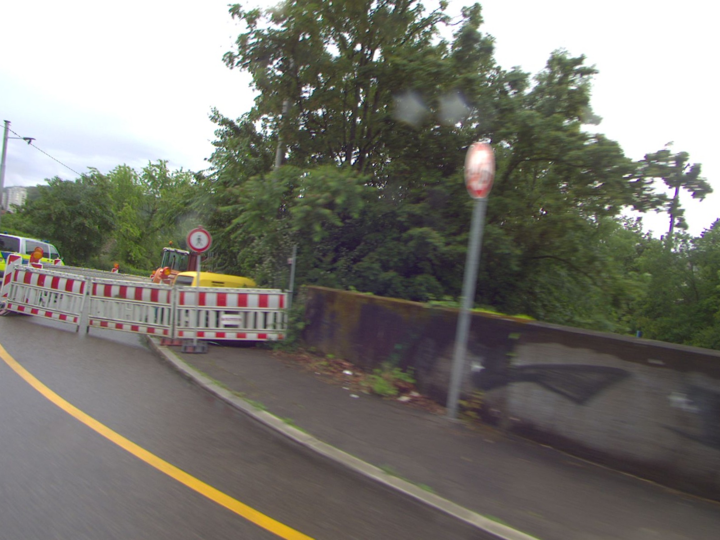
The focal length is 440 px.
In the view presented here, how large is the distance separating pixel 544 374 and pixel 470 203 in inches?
193

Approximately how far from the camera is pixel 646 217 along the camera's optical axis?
1011 cm

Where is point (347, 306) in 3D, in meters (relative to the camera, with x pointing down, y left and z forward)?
(0.59, 0.22, 7.39)

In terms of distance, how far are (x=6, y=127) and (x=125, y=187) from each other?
63.7 feet

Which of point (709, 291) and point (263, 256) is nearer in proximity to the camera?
point (263, 256)

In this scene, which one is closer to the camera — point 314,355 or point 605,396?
point 605,396

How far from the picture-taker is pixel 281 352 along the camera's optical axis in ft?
27.2

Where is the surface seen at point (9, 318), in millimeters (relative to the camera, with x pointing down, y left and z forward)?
(1005, 7507, 9180)

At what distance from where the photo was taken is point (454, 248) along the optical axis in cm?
950

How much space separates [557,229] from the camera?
34.2ft

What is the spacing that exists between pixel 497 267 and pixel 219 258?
7697 mm

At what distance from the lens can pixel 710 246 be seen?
47.9m

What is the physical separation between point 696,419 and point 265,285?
8822 mm

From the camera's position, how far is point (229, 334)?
8420mm

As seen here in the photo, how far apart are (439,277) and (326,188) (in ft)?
12.5

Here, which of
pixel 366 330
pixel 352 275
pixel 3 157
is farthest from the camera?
pixel 3 157

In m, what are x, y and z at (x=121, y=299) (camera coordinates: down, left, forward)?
(0.57, 4.79, 8.70)

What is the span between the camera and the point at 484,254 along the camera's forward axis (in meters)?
11.6

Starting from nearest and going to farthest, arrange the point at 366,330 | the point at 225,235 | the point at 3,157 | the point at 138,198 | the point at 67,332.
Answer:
the point at 366,330, the point at 67,332, the point at 225,235, the point at 3,157, the point at 138,198

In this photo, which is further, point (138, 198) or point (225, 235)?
point (138, 198)

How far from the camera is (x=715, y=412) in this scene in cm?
382

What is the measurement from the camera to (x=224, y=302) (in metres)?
8.44

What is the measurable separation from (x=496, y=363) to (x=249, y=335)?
501 centimetres
